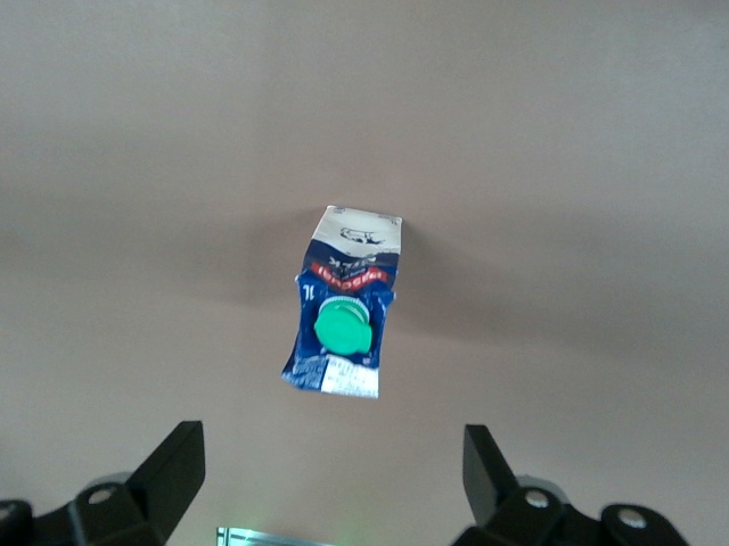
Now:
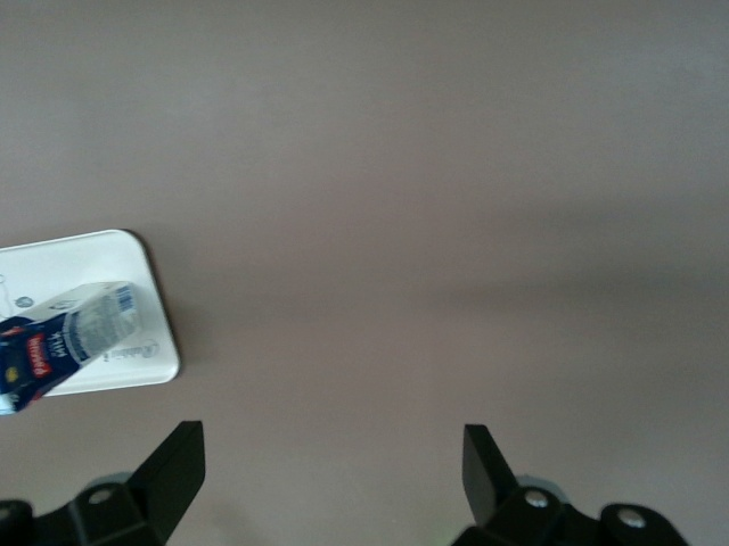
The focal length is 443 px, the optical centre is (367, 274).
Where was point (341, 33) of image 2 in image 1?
out of view
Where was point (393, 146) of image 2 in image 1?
[222, 39]
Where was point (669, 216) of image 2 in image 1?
[533, 214]
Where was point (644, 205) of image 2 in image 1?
[508, 193]
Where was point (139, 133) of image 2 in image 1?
out of view
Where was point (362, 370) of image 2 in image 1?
[158, 312]
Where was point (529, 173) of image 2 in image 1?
[384, 119]
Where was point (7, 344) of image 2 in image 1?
out of view
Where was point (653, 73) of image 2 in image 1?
[552, 31]
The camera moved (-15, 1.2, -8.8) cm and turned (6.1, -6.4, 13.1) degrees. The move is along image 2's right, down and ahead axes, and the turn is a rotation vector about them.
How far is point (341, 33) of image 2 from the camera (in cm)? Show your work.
In image 1: out of view, so can't triangulate
Estimated depth ≈ 47.3 cm
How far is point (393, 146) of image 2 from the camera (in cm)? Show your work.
In image 1: (222, 39)
Lens distortion: small
Corrected for the turn = (222, 39) rotated by (-6.1, 6.4, -13.1) degrees = (240, 133)
Parallax in x = 240 − 393 = -153 px
Pixels from centre = 240 − 367 = -127 px
Depth = (focal length × move right − pixels from centre × move ahead) ÷ parallax = (443 × (-15) − (-127) × (-8.8)) ÷ (-153) = (-6645 − 1117.6) ÷ (-153) = -7762.6 ÷ (-153) = 50.7 cm
